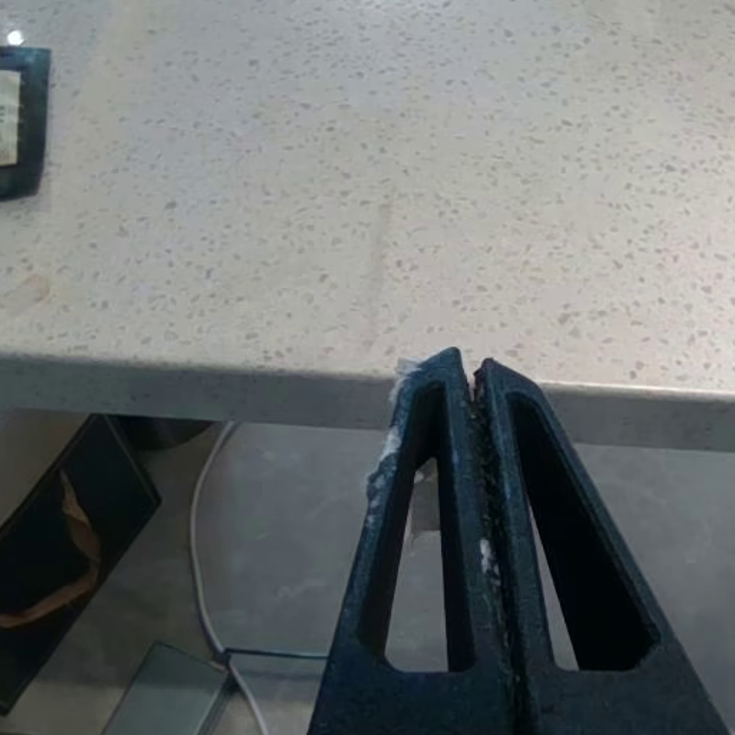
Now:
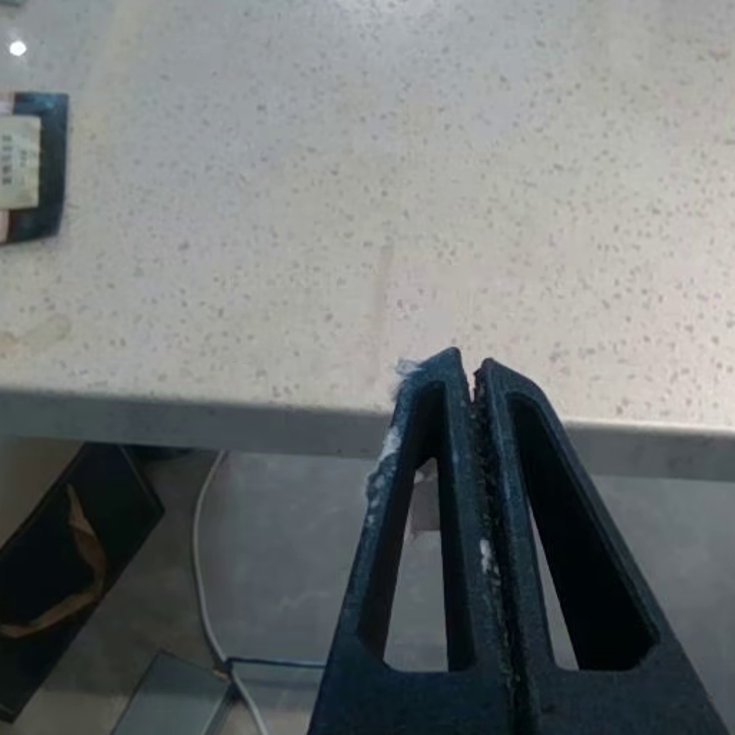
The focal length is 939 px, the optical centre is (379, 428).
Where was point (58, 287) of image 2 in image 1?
[36, 247]
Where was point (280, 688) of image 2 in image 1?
[278, 679]
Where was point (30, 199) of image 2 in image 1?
[8, 156]
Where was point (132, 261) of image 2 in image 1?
[115, 220]
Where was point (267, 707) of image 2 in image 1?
[265, 698]
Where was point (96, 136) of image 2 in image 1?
[80, 92]
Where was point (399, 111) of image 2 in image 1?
[398, 65]
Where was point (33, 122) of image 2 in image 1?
[12, 77]
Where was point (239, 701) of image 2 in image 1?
[237, 692]
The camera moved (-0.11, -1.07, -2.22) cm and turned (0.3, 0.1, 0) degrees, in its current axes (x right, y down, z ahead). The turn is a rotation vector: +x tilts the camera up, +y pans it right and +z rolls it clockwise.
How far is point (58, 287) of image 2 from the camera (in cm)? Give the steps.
In image 1: (36, 247)
Lens distortion: small
With the camera's turn undone = (36, 247) rotated by (-0.3, -0.1, 0) degrees = (34, 252)
Parallax in y = 252 − 287 = -35 px
Pixels from centre = 252 − 428 = -176 px
Depth = (focal length × move down − pixels from centre × move ahead) / parallax = (939 × (-1.07) − (-176) × (-2.22)) / (-35) = (-1004.73 − 390.72) / (-35) = -1395.45 / (-35) = 39.9 cm
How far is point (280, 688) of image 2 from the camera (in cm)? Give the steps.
In image 1: (278, 679)
Lens distortion: small
With the camera's turn undone = (278, 679) rotated by (-0.3, -0.1, 0) degrees = (276, 684)
Parallax in x = 276 − 280 = -4 px, too small to triangulate
Estimated depth ≈ 119.9 cm
